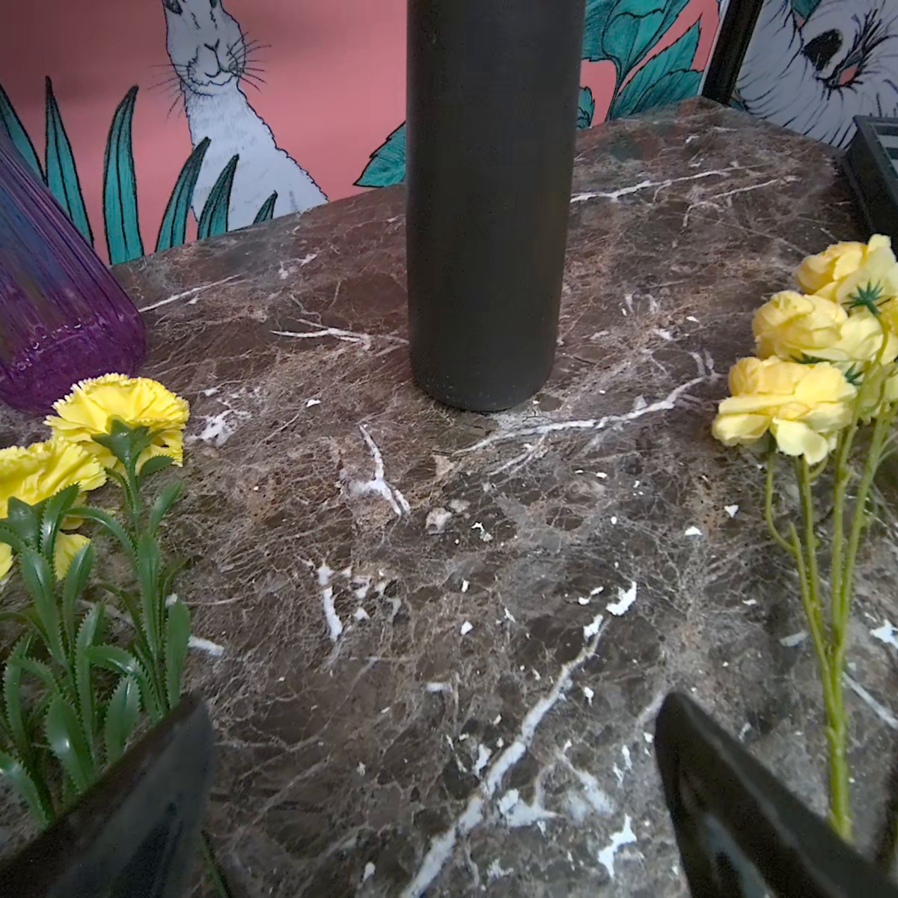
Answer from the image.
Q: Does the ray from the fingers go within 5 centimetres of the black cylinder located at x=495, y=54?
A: No
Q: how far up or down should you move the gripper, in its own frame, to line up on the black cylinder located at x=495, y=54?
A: 12.4 centimetres up
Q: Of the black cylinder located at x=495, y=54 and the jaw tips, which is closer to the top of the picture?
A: The black cylinder located at x=495, y=54
